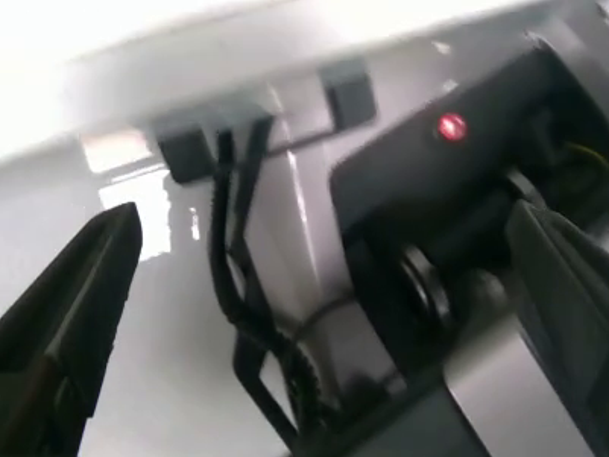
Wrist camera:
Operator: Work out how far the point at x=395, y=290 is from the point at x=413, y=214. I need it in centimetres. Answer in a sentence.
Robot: The distance separating the point at x=395, y=290 and the point at x=413, y=214 is roughly 7.6 cm.
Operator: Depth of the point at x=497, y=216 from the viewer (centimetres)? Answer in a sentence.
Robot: The z-distance from the camera to the point at x=497, y=216 is 50.9 cm.
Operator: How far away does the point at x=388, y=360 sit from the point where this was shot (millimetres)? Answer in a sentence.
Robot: The point at x=388, y=360 appears at a camera distance of 457 mm.
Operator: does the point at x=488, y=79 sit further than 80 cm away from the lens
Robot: nope
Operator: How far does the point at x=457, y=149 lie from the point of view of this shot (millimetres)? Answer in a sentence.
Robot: Measured from the camera, the point at x=457, y=149 is 460 mm away.
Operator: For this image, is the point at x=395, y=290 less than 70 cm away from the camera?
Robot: yep
